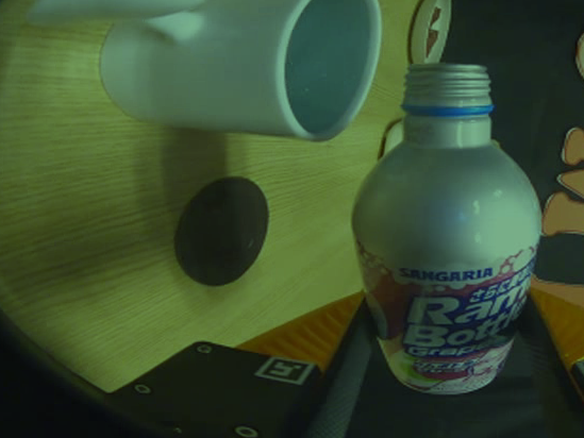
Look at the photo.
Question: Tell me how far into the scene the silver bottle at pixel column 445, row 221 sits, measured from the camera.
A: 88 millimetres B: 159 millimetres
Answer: A

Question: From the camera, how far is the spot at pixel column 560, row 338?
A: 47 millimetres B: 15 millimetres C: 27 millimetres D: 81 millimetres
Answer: D

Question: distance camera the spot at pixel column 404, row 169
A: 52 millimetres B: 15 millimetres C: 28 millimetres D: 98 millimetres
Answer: D

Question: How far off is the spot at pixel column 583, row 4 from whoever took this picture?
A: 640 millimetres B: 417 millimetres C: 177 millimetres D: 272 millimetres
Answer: B

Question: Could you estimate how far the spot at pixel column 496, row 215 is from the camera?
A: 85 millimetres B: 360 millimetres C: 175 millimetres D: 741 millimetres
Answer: A

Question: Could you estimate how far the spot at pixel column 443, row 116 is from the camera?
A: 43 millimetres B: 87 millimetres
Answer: B

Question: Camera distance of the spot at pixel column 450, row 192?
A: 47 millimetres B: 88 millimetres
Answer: B

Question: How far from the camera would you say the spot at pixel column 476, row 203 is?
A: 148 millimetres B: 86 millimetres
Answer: B

